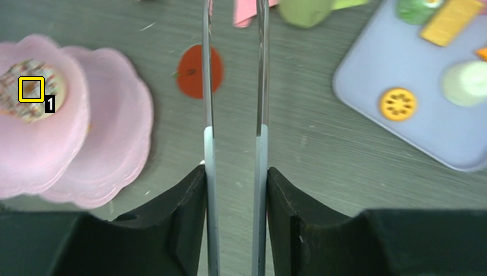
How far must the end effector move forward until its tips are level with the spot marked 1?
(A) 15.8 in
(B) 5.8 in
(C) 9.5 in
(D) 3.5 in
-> B
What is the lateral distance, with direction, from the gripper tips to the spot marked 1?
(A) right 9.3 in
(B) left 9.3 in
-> B
